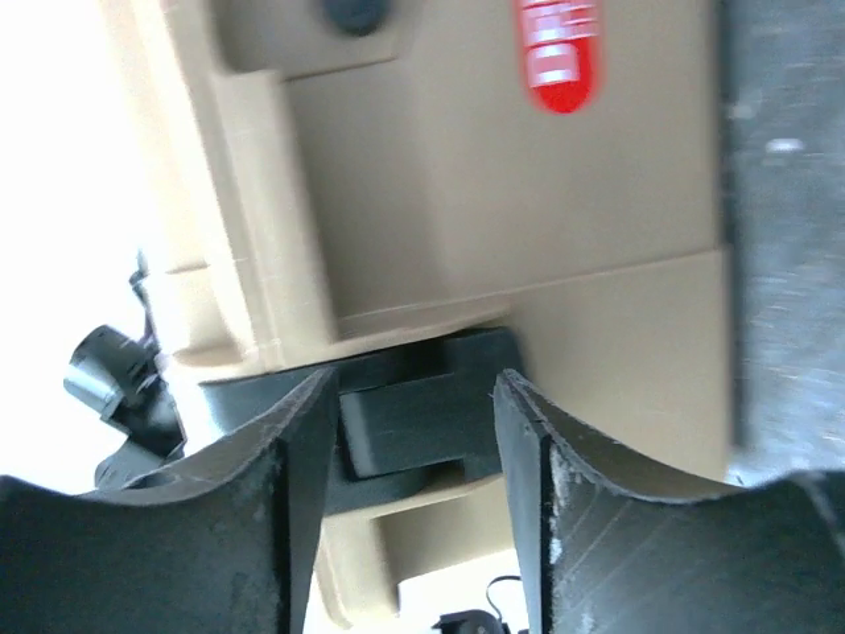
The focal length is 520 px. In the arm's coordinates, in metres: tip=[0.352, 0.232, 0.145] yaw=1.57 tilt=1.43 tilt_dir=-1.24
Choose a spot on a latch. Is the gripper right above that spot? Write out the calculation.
Latch: pixel (423, 412)
Where the gripper would land: (837, 313)
Offset right in the picture: about 0.006 m (measured in the arm's xy plane; from this camera angle, the point appears left of the landing spot)
Offset up in the picture: about -0.022 m
Picture right, in the arm's axes = (cos(yaw), sin(yaw)) = (cos(1.57), sin(1.57)) = (0.001, 1.000)
Picture up, in the arm's axes = (-sin(yaw), cos(yaw)) = (-1.000, 0.001)
Move = offset right * picture right + offset up * picture up = 0.006 * (0.001, 1.000) + (-0.022) * (-1.000, 0.001) = (0.022, 0.006) m
Target = tip + move = (0.352, 0.232) + (0.022, 0.006) = (0.374, 0.238) m
Length of the move = sqrt(0.022^2 + 0.006^2) = 0.023 m
Lined up (within 0.02 m)? 0.023 >= 0.02, so no
